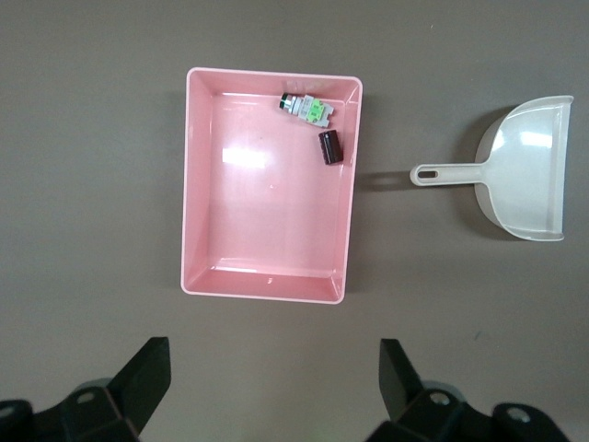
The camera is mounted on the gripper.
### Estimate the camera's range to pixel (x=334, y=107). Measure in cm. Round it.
58 centimetres.

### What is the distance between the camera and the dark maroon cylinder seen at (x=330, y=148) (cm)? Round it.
57 centimetres.

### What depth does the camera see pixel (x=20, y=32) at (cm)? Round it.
57 centimetres.

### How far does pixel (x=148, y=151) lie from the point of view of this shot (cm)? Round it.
59 centimetres.

